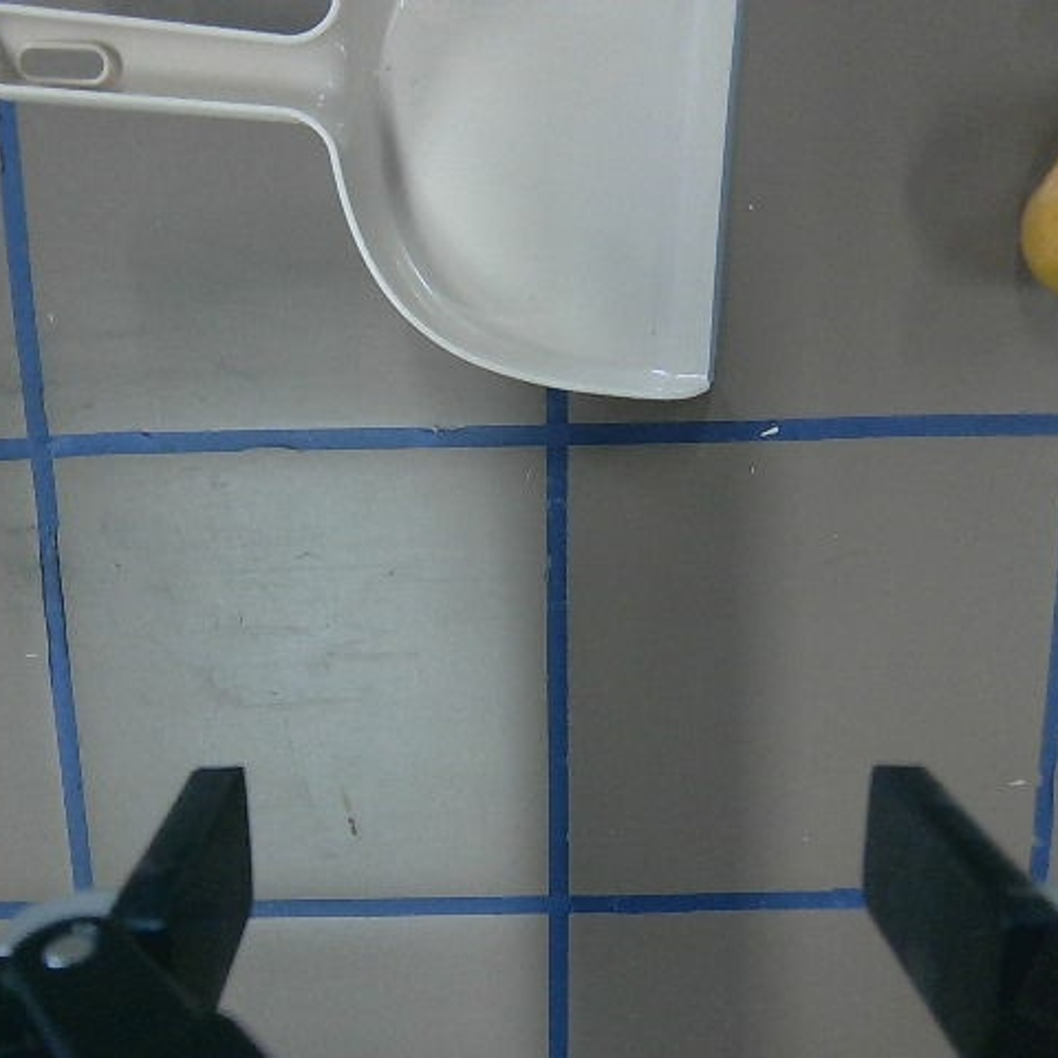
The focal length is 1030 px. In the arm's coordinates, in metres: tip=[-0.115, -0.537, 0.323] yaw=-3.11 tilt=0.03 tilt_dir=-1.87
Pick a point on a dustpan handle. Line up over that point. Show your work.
Dustpan handle: at (23, 54)
Spot straight below the gripper: (520, 485)
Gap right in the image ≈ -0.177 m
Gap up in the image ≈ 0.171 m
Image right, in the arm's axes = (cos(yaw), sin(yaw)) = (cos(-3.11), sin(-3.11)) = (-1.000, -0.032)
Image up, in the arm's axes = (-sin(yaw), cos(yaw)) = (0.032, -1.000)
Move = gap right × image right + gap up × image up = -0.177 × (-1.000, -0.032) + 0.171 × (0.032, -1.000) = (0.182, -0.165) m
New position = tip + move = (-0.115, -0.537) + (0.182, -0.165) = (0.067, -0.702) m
Length of the move = √(0.182² + (-0.165)²) = 0.246 m
Lined up already (within 0.02 m)? 0.246 ≥ 0.02, so no
